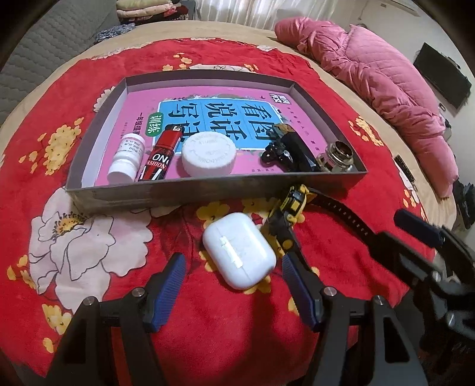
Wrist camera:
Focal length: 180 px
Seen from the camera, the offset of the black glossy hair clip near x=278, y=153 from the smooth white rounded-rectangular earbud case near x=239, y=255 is 4.0 cm to the right, 8.8 cm up and 4.7 cm forward.
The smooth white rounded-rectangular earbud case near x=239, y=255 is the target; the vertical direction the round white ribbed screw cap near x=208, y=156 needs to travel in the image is down.
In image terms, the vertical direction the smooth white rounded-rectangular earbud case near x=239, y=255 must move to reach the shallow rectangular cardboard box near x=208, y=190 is up.
